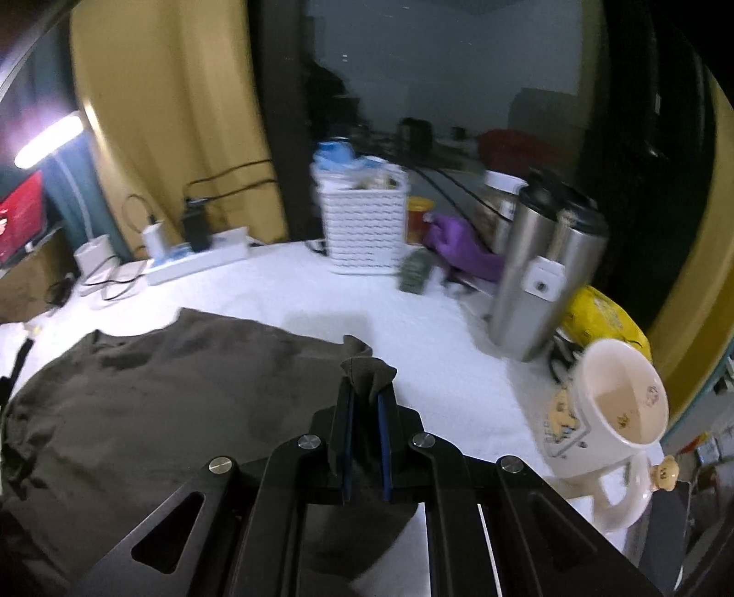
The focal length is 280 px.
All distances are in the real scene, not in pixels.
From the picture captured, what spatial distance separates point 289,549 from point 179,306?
0.373 metres

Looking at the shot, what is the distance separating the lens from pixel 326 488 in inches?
2.45

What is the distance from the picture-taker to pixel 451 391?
22.9cm

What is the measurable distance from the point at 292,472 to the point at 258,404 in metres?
0.176

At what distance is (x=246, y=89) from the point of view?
22.8cm

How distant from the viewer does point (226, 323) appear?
0.279 m

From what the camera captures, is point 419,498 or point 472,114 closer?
point 419,498

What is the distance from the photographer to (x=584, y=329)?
0.233 m

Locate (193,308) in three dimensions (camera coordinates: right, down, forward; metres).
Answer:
(-0.222, -0.006, 0.320)

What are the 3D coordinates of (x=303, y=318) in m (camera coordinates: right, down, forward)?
(-0.067, 0.006, 0.304)

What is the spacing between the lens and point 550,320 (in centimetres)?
19.6

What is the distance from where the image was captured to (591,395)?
5.18 inches

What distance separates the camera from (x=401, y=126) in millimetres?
393

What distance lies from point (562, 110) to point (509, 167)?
0.838ft

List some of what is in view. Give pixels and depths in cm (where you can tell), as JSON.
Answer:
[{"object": "T-shirt", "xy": [152, 391], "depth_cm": 21.9}, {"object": "cream mug", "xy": [615, 413]}, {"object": "steel tumbler", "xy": [546, 271], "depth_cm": 16.6}]

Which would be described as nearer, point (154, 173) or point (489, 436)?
point (489, 436)

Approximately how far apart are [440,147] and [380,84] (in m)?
0.150

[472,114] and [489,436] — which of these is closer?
[489,436]
